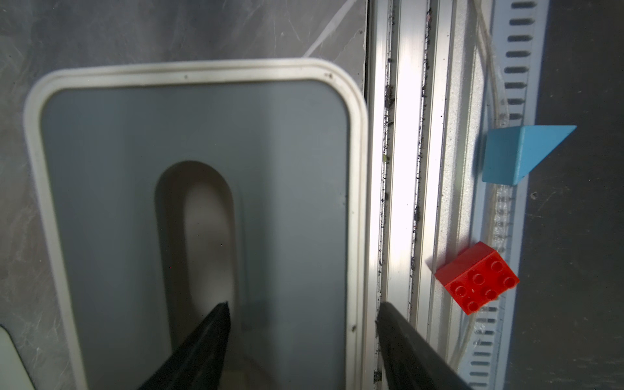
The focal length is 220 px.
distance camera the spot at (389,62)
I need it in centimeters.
17.9 centimeters.

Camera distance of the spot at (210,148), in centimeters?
7.6 centimeters.

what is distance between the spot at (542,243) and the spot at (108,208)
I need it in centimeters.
30.2 centimeters.

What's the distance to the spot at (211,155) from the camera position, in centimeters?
7.6 centimeters.

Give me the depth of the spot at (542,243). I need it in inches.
7.5 inches.

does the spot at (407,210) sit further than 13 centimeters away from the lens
Yes.

